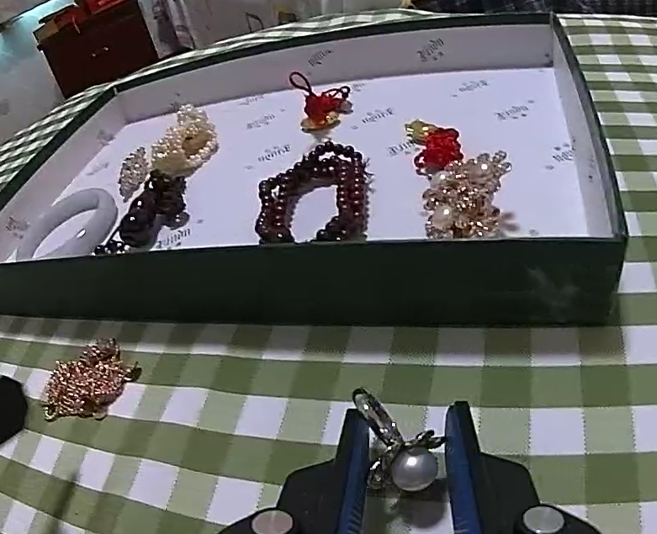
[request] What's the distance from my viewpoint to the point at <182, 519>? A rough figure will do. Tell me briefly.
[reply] It's about 0.13 m away.
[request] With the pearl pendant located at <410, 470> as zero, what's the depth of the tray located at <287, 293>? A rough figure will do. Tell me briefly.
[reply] 0.05 m, approximately.
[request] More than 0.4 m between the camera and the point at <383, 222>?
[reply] no
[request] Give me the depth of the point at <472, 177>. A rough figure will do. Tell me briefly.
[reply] About 0.18 m.
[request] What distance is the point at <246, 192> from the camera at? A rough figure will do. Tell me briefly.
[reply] I'd estimate 0.25 m.
